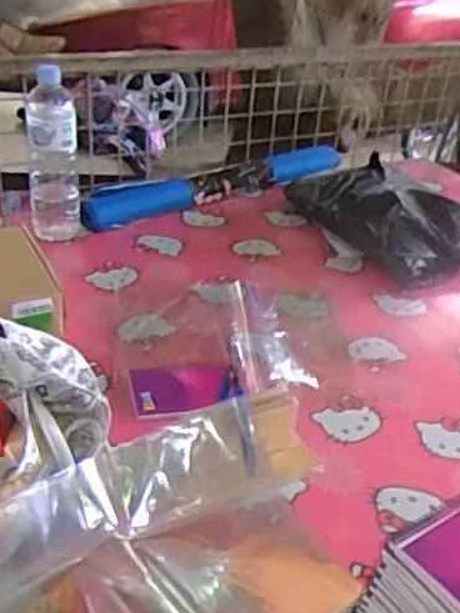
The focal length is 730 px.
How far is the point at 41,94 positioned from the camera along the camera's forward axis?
1090mm

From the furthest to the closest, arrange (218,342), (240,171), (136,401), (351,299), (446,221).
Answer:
(240,171) > (446,221) > (351,299) > (218,342) > (136,401)

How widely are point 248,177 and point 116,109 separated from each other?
16.55 inches

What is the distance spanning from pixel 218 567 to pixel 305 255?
66.4cm

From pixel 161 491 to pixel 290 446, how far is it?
0.161 meters

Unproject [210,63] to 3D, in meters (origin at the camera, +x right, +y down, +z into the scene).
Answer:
(-0.035, -0.441, 1.337)

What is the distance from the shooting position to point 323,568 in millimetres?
678

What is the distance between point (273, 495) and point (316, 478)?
0.057 metres

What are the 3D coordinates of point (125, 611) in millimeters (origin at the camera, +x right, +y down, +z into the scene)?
(-91, 265, 624)

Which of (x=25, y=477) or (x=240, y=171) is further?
(x=240, y=171)

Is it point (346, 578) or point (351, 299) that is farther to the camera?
point (351, 299)

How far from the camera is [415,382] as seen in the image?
943 mm

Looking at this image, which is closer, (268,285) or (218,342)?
(218,342)

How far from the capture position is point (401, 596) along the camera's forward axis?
1.812 ft

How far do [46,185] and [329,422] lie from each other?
62.1 cm

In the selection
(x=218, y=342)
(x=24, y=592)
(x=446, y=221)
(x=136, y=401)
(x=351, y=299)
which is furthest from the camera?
(x=446, y=221)

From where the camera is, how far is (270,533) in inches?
27.83

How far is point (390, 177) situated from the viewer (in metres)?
1.315

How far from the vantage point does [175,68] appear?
1342 millimetres

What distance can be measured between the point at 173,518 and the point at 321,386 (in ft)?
0.941

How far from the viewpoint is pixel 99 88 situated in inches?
63.54

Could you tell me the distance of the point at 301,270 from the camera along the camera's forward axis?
3.925ft

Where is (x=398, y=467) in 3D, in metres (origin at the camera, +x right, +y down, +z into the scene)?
(0.185, 0.177, 0.799)
